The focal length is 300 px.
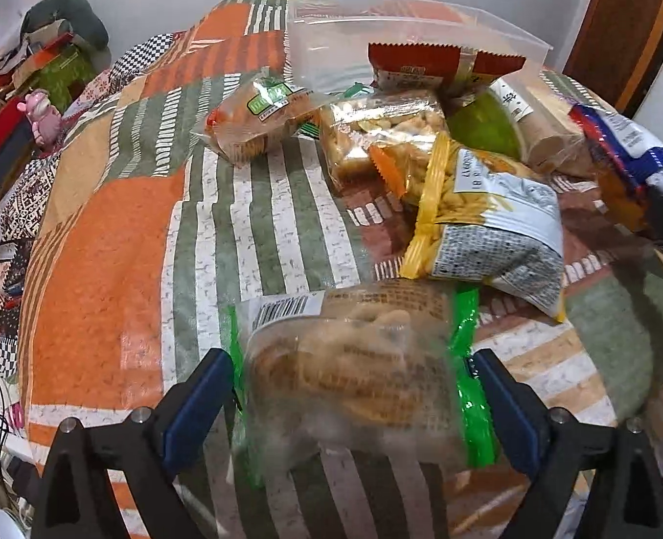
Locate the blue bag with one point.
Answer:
(631, 148)

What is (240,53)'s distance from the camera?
10.80 inches

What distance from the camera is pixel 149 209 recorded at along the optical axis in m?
0.179

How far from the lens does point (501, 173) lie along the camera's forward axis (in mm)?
114

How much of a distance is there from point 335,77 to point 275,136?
0.099m

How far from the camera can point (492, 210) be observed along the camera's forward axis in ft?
0.331

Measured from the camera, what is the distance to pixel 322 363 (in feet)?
0.303

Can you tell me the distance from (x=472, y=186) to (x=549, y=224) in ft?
0.121

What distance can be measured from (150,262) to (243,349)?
0.290 ft

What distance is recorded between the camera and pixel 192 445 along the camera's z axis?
71mm

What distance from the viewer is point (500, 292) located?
0.392 feet

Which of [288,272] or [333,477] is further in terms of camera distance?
[288,272]

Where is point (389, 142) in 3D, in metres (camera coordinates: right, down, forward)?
(0.031, -0.070, 0.154)

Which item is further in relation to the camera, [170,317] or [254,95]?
[254,95]

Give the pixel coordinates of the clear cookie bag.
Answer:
(353,373)

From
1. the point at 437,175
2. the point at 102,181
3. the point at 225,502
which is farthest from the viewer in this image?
the point at 102,181

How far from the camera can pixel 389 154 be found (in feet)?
0.471

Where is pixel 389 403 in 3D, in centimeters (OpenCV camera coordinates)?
(1.8, 4.2, 8.7)

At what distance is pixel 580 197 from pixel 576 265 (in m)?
0.072
